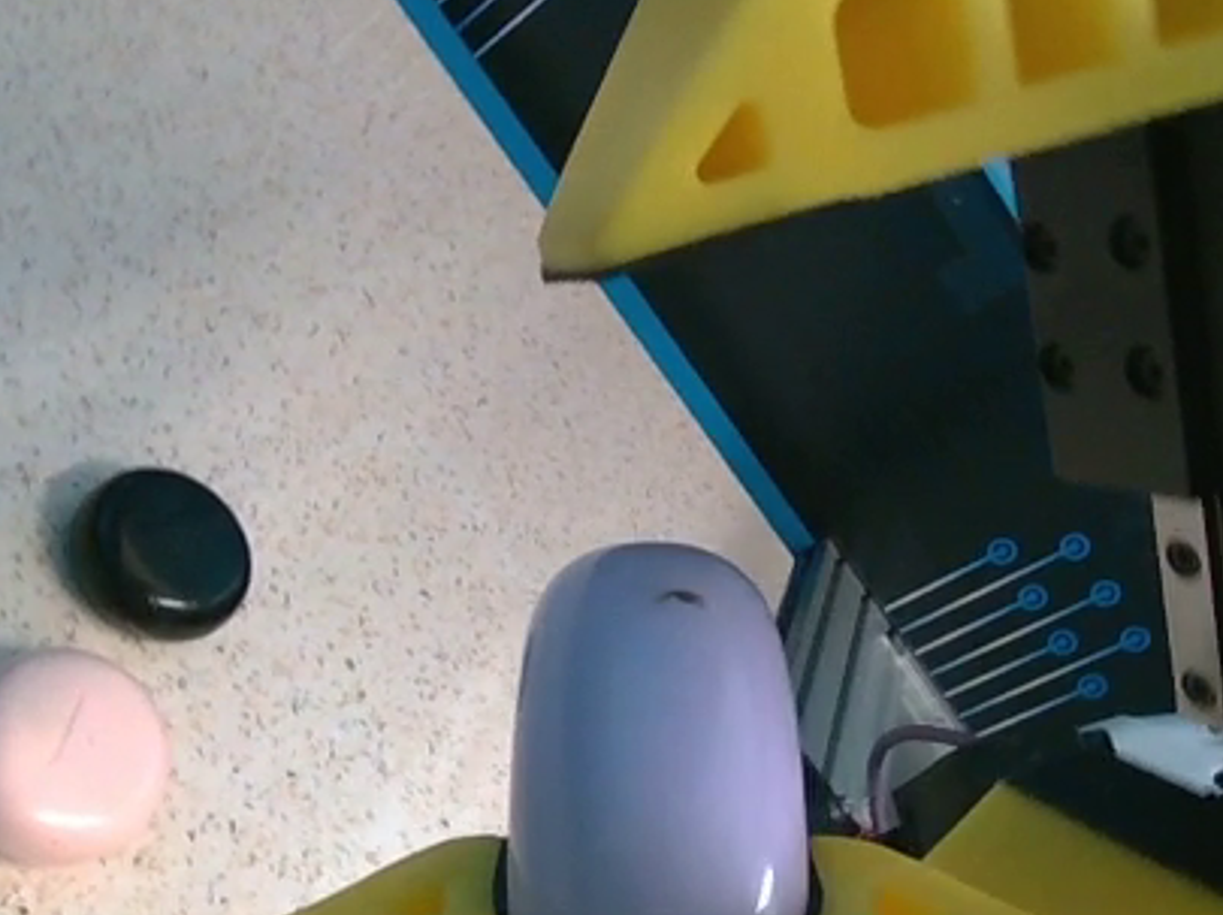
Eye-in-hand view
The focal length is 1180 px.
Considering only the image's vertical axis, to reach the black case at pixel 170,551, which way does the pink case at pixel 55,753 need to move? up
Is the measured width of the black case at pixel 170,551 below 2 cm? Write 1 for yes and 0 for no. 0
